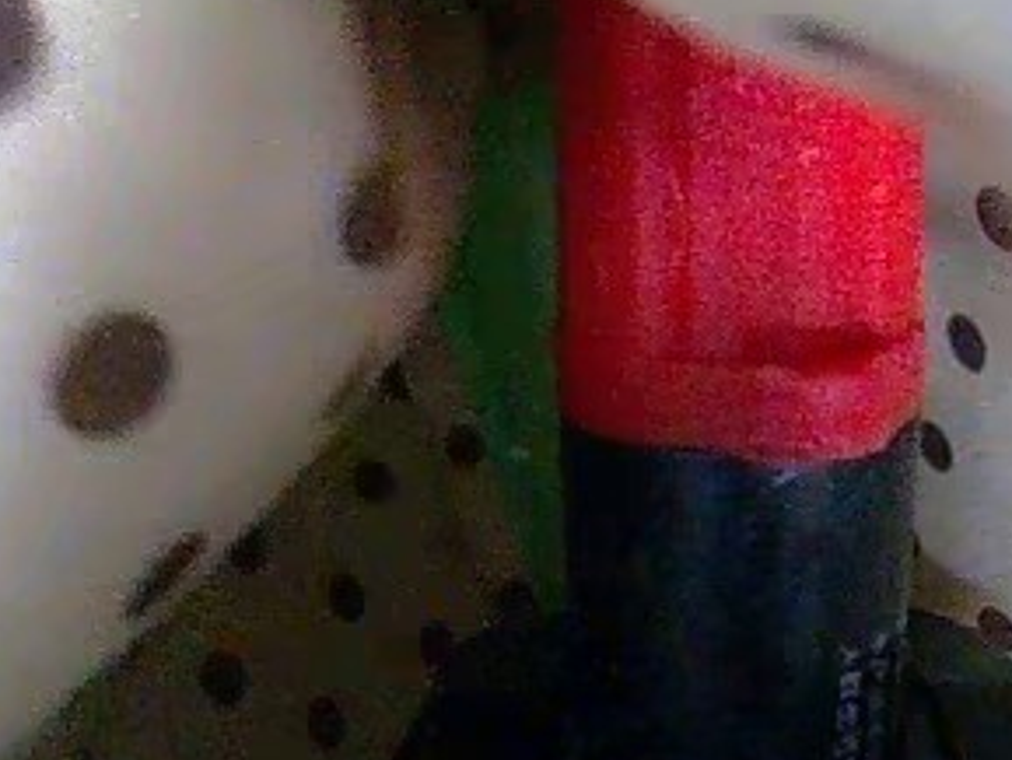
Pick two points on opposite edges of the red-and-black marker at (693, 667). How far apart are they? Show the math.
True span: about 1.7 cm
Edge pixels: (579, 667), (898, 667)
Span in the image = 898 - 579 = 319 px
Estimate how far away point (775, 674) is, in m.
0.071
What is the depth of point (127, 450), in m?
0.062
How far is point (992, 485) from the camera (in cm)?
10.1
